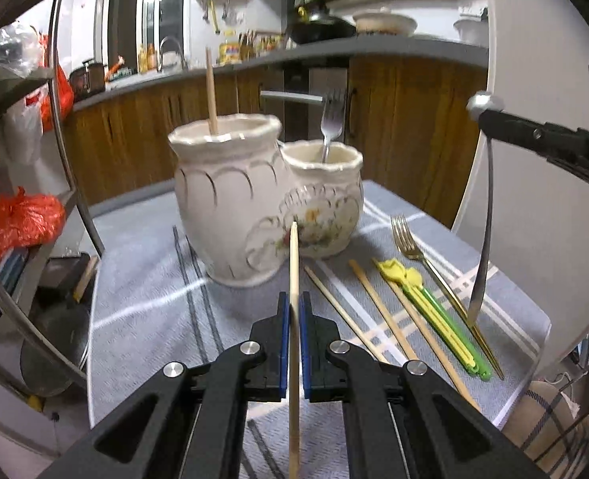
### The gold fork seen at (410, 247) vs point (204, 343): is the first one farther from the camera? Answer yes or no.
Yes

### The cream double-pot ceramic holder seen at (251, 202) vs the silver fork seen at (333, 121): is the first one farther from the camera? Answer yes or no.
No

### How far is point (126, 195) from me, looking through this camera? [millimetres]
1322 millimetres

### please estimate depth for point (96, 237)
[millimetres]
676 millimetres

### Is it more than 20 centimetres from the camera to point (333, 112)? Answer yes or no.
Yes

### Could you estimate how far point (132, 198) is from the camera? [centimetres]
136 centimetres

